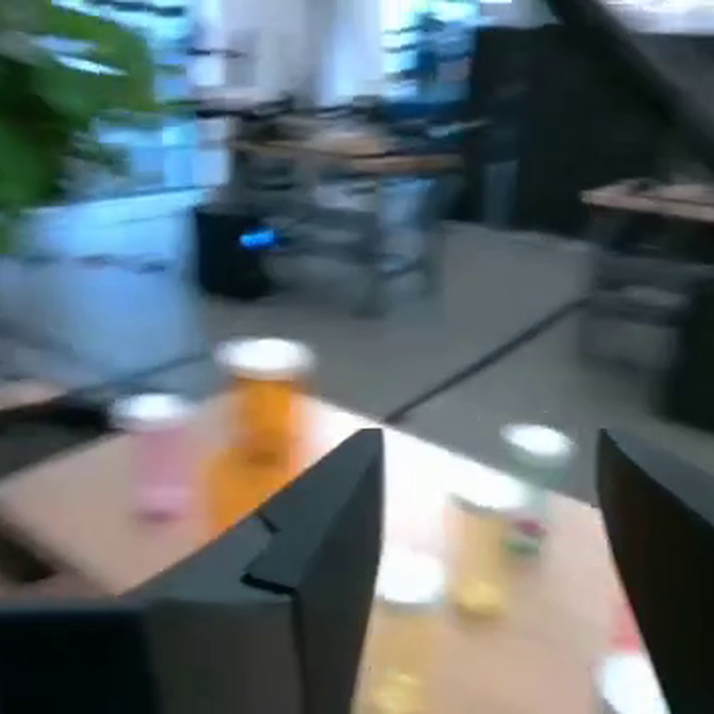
To line the gripper up with the white cap at pixel 270,357, it needs to move 11 cm to the left.
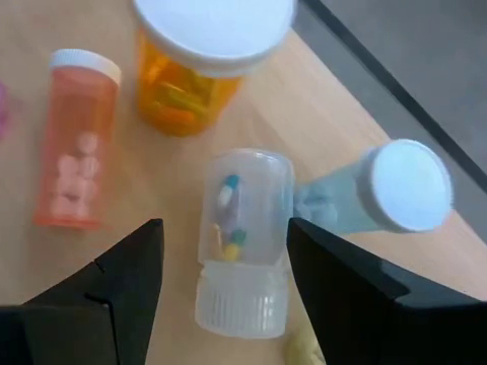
To line the gripper up with the small medicine bottle at pixel 85,75, it needs to move 5 cm to the left.
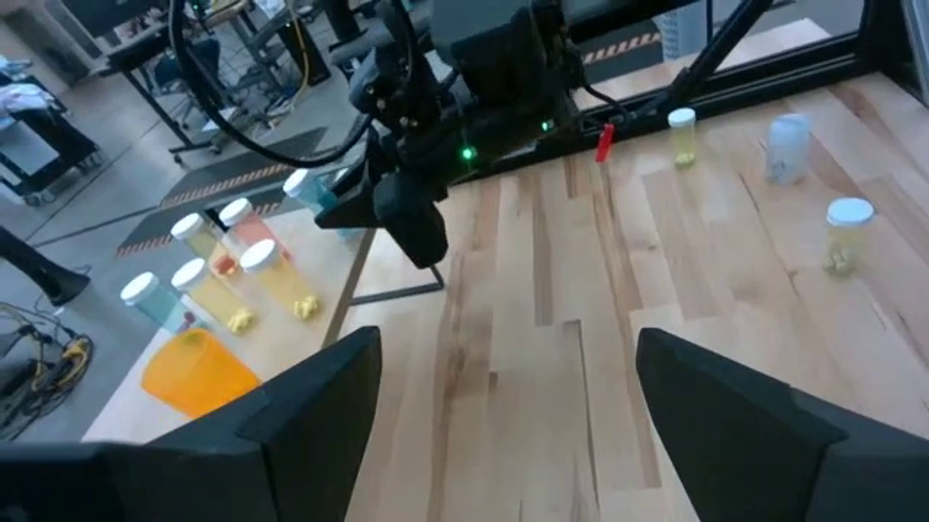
To line the gripper up with the white cap at pixel 849,209, it needs to move 27 cm to the right.
